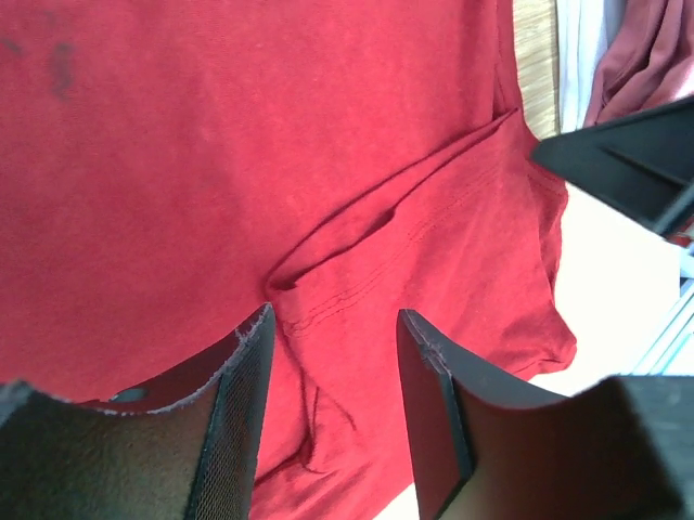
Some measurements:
### How far does the hand have to reach forward to get level with the red cloth at (210, 159), in cm?
~5.5 cm

### Is the red cloth at (210, 159) sitting left or right of the fingertips?
left

